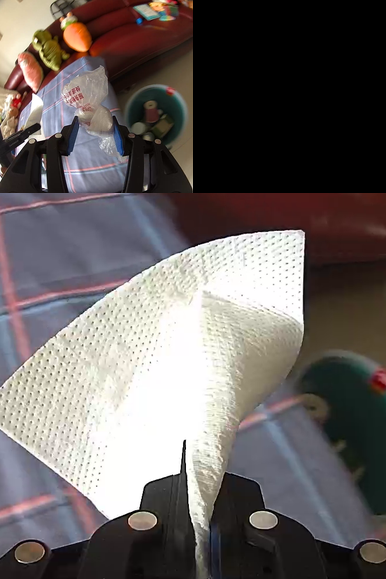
Operator: Find the real distance, not the image one, between the spot at pixel (333, 309) and the white paper towel seen at (167, 357).
Robot: That's roughly 118.9cm.
Operator: Find the real distance, not the image one, between the spot at pixel (236, 407) and the spot at pixel (49, 254).
Robot: That's roughly 29.5cm.
Operator: Find the real distance, not the image one, between the spot at pixel (156, 380) and the spot at pixel (40, 208).
Robot: That's roughly 33.5cm.
Operator: Find the real distance, not the image one, between the spot at pixel (98, 275) and the spot at pixel (12, 491).
Robot: That's roughly 21.3cm.
Operator: Work out whether the white paper towel seen at (167, 357) or the spot at pixel (49, 254) is the more distant one.
Robot: The more distant is the spot at pixel (49, 254).
Operator: Of the spot at pixel (98, 275) and the spot at pixel (156, 380), which sits deeper in the scene?
Robot: The more distant is the spot at pixel (98, 275).
